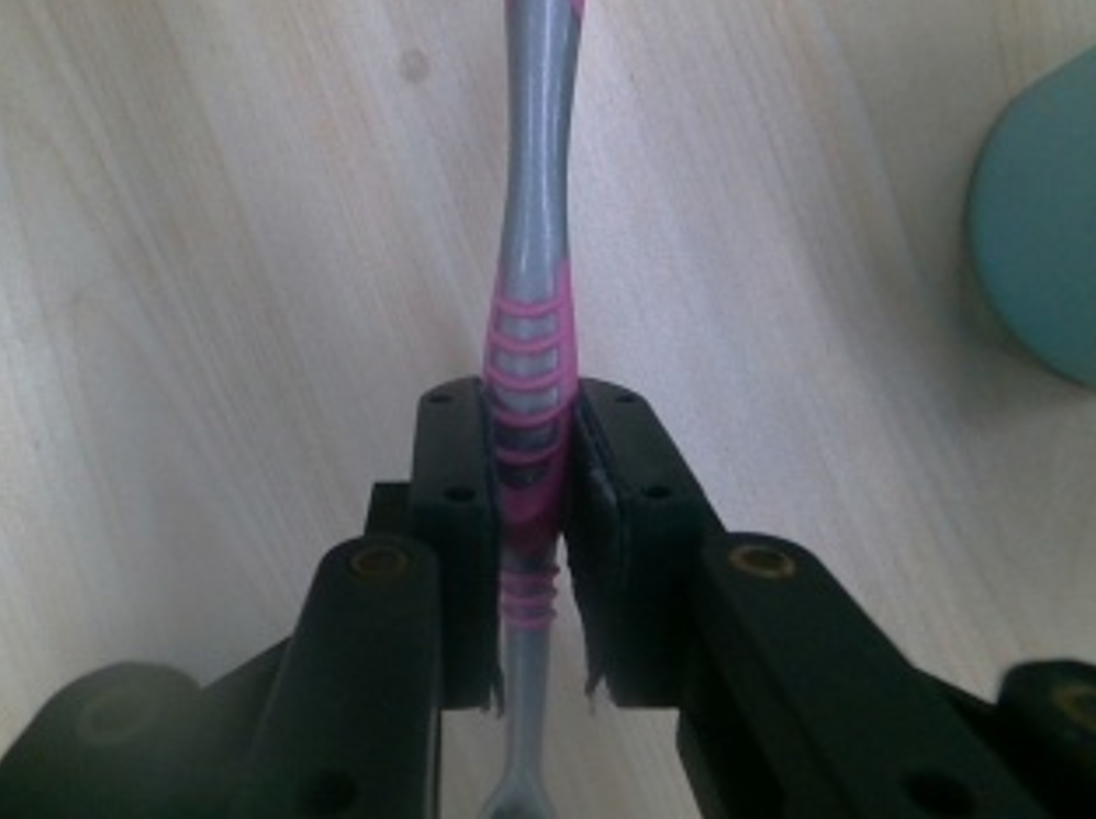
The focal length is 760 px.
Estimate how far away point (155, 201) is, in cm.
15.3
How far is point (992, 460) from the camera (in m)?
0.155
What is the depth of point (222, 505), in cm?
15.7
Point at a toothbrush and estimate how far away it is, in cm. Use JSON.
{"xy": [530, 320], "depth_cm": 8.9}
